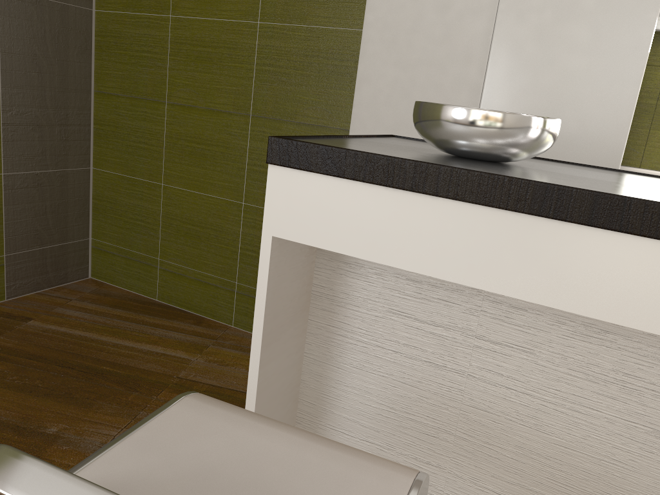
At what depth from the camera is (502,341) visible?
3.87 feet

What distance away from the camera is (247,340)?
2.84 m

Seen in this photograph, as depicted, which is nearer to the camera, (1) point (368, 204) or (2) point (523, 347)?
(1) point (368, 204)

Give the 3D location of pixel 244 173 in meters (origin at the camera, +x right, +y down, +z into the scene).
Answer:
(-0.41, -0.36, 2.77)

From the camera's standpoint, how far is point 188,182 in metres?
2.94

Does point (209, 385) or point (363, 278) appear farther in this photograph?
point (209, 385)

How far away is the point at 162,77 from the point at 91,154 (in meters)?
0.68

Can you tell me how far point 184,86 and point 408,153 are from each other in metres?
2.00

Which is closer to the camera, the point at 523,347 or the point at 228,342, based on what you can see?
the point at 523,347

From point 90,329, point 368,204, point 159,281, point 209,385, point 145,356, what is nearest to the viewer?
point 368,204

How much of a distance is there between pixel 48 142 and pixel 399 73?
1.86 metres

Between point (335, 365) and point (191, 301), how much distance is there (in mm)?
1860

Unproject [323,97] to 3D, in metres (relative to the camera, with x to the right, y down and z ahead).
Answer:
(-0.03, -0.66, 2.51)

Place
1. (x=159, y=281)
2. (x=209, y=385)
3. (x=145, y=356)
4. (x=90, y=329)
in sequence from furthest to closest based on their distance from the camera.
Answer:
(x=159, y=281) > (x=90, y=329) > (x=145, y=356) > (x=209, y=385)

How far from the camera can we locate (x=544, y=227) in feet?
2.97

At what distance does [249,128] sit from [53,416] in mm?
1478

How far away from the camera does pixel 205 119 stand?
2.82 metres

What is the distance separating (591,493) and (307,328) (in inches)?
27.5

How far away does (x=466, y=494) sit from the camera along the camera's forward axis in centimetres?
128

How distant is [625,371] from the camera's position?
1082 millimetres

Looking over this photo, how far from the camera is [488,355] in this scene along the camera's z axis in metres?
1.20

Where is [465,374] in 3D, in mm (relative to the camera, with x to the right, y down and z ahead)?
(292, 272, 1229)

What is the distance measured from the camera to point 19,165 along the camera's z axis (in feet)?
9.32
